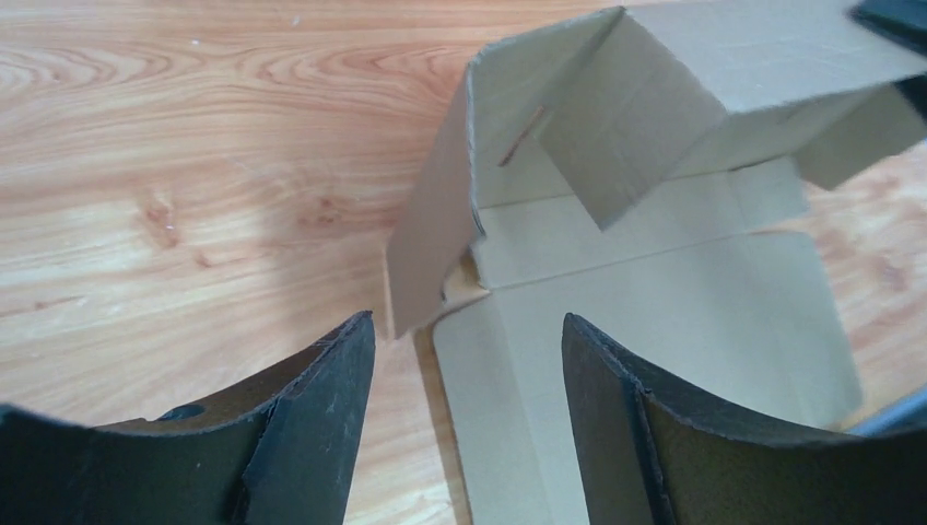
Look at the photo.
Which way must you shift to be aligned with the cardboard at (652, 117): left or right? Right
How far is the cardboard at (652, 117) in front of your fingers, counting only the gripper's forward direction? Approx. 62 mm
